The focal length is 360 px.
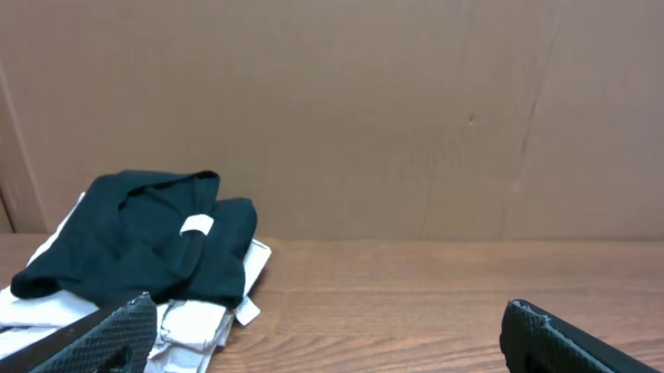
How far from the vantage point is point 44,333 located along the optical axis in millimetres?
316

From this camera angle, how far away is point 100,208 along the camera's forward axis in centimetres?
39.2

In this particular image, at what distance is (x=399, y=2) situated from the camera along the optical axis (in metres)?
0.511

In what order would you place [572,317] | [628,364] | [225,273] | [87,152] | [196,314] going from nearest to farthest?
[628,364], [196,314], [225,273], [572,317], [87,152]

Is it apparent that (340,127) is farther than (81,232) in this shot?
Yes

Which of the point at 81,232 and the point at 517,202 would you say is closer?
the point at 81,232

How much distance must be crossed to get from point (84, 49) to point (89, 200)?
0.824 feet

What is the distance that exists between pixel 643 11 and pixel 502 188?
0.325 metres

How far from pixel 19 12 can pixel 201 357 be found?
0.525m

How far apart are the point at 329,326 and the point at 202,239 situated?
0.592 ft

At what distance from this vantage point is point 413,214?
0.642m

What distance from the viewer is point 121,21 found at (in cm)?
50.3

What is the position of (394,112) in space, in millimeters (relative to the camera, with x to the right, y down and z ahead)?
(98, -117, 571)

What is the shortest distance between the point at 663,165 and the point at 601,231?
0.150 m

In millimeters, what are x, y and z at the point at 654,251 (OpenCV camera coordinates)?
(576, 117, 641)

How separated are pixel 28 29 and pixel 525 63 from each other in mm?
724

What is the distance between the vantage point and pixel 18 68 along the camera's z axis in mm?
522

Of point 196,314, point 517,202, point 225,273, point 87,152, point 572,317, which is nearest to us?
point 196,314

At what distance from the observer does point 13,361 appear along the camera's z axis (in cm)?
6.0

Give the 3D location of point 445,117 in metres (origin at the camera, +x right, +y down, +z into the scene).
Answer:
(0.181, -0.110, 0.579)

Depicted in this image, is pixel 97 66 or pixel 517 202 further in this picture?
pixel 517 202

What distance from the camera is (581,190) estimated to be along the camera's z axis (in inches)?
25.25

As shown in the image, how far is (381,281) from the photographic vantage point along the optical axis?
527mm
